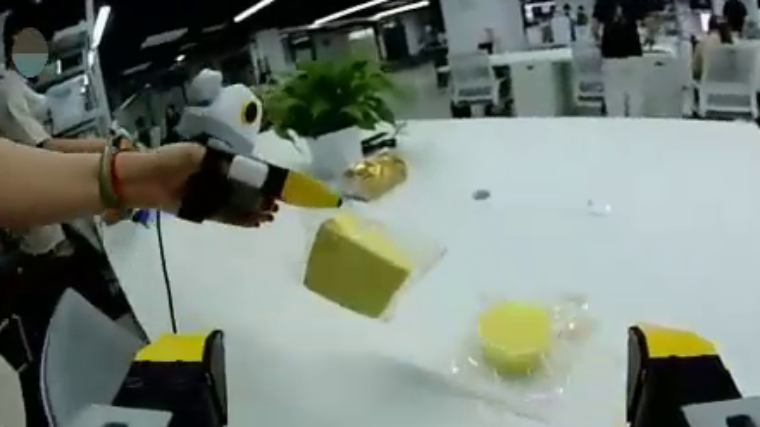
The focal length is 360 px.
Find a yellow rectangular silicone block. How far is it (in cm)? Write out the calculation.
Location: (357, 264)
Opposite edges: (313, 243), (401, 286)
Apparent size = √((401 - 313)² + (286 - 243)²) = 98 px
Real size ≈ 8.2 cm
Distance = focal length × real size / apparent size = 360 × 8.2 / 98 = 30.1 cm
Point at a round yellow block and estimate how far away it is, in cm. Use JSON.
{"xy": [514, 333], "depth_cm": 32.4}
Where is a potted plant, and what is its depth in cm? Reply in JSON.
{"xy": [328, 104], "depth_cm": 88.4}
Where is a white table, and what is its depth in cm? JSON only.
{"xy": [698, 233], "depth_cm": 43.0}
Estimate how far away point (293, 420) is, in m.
0.293
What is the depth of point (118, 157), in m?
0.251
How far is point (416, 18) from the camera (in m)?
5.716
